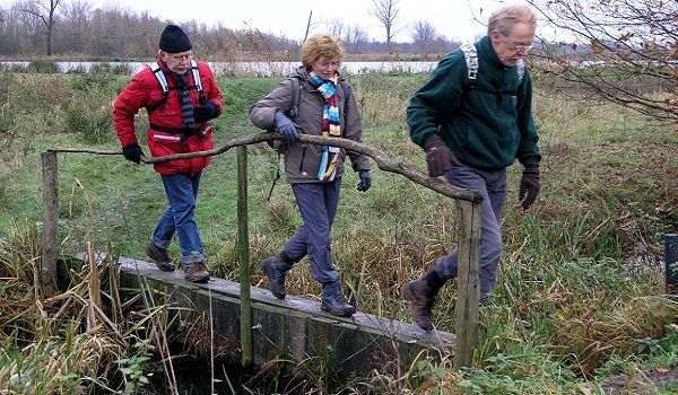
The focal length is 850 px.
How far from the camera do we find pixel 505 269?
227 inches

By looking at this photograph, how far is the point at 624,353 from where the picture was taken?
426 centimetres

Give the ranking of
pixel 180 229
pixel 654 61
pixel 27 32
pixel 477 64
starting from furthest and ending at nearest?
pixel 27 32
pixel 654 61
pixel 180 229
pixel 477 64

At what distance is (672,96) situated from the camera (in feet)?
25.2

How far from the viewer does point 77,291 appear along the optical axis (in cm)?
594

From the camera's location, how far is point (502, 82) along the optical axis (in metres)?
4.26

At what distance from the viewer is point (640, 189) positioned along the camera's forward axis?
855 centimetres

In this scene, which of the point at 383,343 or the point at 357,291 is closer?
the point at 383,343

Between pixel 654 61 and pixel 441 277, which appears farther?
pixel 654 61

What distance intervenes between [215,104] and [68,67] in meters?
20.4

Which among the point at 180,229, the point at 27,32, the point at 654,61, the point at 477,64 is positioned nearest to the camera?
the point at 477,64

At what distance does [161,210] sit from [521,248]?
3.99 m

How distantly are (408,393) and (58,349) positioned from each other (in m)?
2.26

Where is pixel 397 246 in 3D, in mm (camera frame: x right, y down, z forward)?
(452, 382, 6578)

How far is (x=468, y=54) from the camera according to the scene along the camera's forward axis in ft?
13.7

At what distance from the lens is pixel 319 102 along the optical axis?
489 centimetres

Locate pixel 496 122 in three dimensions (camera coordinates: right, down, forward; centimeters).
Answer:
(79, -38, 426)

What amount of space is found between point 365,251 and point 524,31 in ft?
9.35

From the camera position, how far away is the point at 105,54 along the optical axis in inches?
1617

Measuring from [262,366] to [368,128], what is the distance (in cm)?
815

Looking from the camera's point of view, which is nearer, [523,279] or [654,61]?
[523,279]

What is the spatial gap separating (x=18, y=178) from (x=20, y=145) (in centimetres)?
228

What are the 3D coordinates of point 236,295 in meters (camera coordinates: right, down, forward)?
(-0.68, 0.65, 5.66)
